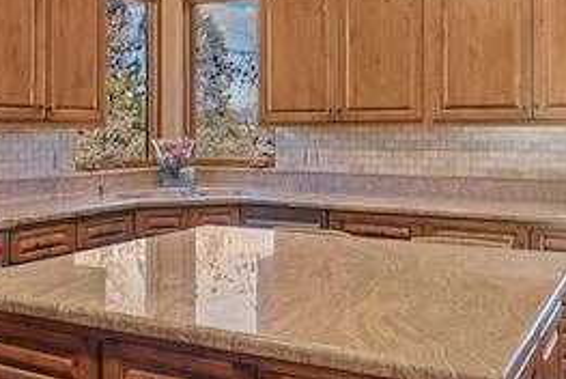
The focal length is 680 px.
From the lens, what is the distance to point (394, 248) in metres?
2.35

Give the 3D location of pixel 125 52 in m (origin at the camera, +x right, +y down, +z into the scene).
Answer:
(-1.19, -1.05, 5.19)

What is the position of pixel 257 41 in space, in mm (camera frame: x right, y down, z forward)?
(-176, -1057, 4762)

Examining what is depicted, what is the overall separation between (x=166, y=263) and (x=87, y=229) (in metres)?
1.95

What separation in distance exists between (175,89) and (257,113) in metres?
0.95

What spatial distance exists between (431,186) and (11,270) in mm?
3005

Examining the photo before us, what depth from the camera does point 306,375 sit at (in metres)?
1.40

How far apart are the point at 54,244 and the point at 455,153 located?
248 centimetres

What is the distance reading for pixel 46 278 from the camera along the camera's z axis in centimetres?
192

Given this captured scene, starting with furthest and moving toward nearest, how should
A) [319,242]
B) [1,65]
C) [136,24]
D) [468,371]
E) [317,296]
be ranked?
1. [136,24]
2. [1,65]
3. [319,242]
4. [317,296]
5. [468,371]

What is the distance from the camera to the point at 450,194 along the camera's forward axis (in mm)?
4361

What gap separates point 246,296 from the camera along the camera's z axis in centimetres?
172

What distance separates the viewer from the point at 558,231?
3413 millimetres

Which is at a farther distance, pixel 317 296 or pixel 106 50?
pixel 106 50

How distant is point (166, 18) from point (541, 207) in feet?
10.7

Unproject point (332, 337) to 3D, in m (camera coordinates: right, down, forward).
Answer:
(0.10, 0.30, 1.40)

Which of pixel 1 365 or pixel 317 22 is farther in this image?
pixel 317 22

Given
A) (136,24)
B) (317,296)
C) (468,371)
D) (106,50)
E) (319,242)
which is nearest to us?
(468,371)

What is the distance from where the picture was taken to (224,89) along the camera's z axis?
17.5ft

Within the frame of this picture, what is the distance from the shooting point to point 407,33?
4042mm

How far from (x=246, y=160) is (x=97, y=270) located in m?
3.32

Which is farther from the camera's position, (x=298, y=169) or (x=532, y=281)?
(x=298, y=169)

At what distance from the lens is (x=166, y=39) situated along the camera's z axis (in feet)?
17.7
